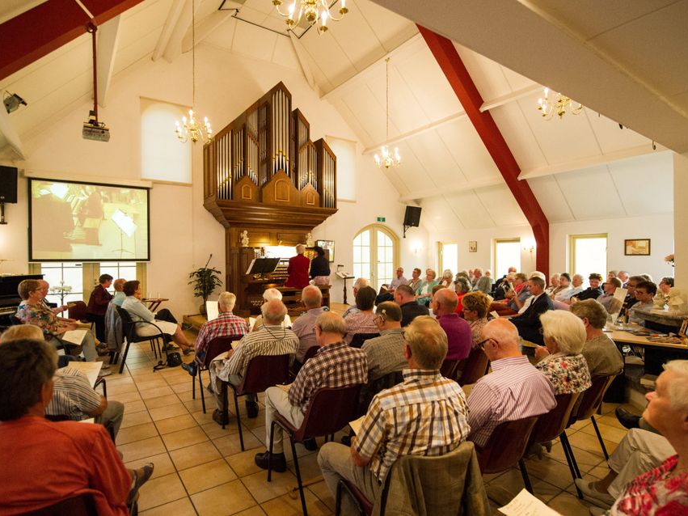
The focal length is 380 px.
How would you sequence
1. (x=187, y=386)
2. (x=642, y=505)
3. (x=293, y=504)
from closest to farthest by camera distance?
(x=642, y=505) < (x=293, y=504) < (x=187, y=386)

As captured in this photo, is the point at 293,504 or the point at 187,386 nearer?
the point at 293,504

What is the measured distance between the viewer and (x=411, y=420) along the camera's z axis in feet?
5.10

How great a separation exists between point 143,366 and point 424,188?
876cm

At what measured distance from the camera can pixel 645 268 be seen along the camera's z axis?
8.42 metres

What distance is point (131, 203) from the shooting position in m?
7.64

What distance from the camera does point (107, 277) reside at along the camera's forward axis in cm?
561

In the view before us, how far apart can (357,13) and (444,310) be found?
24.5 ft

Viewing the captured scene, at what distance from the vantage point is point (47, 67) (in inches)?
181

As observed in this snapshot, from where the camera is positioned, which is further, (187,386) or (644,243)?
(644,243)

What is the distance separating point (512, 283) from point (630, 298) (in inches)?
68.0

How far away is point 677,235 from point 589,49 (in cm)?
333

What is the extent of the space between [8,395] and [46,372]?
12 centimetres

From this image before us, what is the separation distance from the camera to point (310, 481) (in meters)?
2.59

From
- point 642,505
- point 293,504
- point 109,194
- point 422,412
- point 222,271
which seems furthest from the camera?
point 222,271

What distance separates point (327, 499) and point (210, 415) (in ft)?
5.66

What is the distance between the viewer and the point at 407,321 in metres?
4.08

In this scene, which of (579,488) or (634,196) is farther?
(634,196)

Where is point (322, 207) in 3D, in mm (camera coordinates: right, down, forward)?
(-542, -1226, 9175)

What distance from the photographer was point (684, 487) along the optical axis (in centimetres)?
111

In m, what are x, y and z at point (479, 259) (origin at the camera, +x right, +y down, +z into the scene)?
(3.95, 0.03, 11.30)

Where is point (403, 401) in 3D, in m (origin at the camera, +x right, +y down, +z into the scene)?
(0.24, 0.59, 1.58)

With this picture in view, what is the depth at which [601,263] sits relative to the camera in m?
9.33
